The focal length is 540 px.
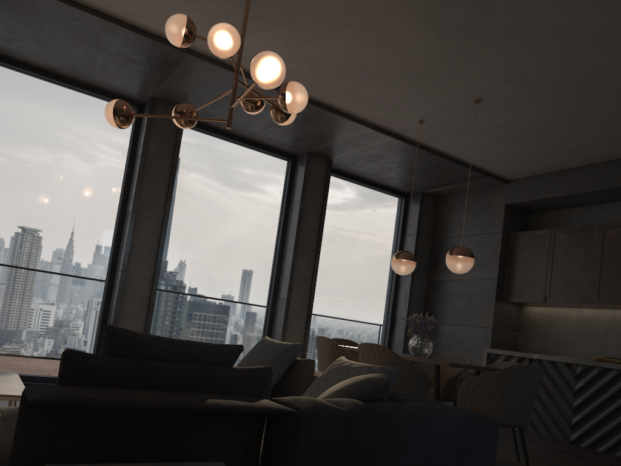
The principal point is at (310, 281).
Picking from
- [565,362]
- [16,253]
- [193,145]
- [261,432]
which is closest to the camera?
[261,432]

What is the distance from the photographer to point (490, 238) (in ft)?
22.2

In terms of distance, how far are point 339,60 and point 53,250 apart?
326 centimetres

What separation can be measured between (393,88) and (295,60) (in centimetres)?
90

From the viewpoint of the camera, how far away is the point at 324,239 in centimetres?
696

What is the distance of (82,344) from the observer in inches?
212

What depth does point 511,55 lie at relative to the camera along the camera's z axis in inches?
155

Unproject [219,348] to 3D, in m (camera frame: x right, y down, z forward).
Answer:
(-0.35, 0.25, 2.05)

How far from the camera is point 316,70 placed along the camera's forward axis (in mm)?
4544

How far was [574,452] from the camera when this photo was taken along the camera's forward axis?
536 cm

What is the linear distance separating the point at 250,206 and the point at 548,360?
148 inches

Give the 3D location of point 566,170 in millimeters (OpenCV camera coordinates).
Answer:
(2879, -1253, 6033)

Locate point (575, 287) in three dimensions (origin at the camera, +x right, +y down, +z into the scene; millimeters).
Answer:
(2897, 63, 5862)

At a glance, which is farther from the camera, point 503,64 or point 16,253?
point 16,253

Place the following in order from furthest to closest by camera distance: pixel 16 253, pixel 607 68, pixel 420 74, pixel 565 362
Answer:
pixel 565 362
pixel 16 253
pixel 420 74
pixel 607 68

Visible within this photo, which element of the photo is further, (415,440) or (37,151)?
(37,151)

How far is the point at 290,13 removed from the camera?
149 inches

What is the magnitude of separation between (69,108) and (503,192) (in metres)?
5.05

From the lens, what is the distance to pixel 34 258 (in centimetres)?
515

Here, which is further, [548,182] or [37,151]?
[548,182]

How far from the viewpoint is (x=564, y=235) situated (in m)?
6.07

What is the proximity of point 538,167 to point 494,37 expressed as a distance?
2.74 meters

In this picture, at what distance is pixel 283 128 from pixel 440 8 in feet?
8.51
